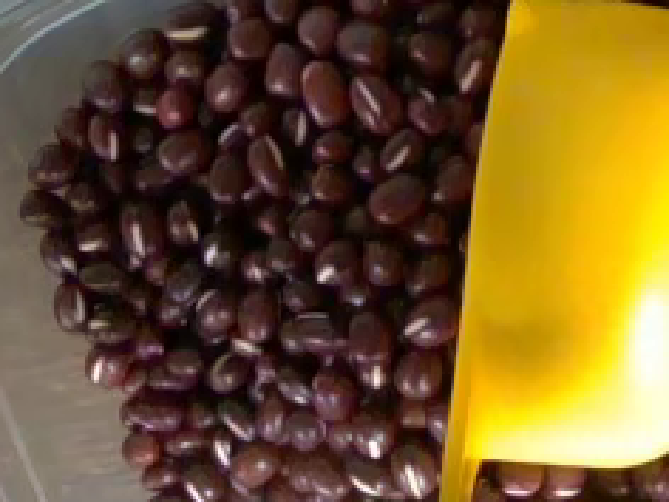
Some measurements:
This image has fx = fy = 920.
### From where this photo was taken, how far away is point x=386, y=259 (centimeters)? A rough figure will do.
13 cm

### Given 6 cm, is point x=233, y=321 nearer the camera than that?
no

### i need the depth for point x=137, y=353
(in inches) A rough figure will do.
6 in

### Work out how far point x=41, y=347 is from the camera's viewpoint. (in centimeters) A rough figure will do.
21 cm

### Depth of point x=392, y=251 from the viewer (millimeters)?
128 mm

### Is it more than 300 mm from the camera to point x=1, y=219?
no

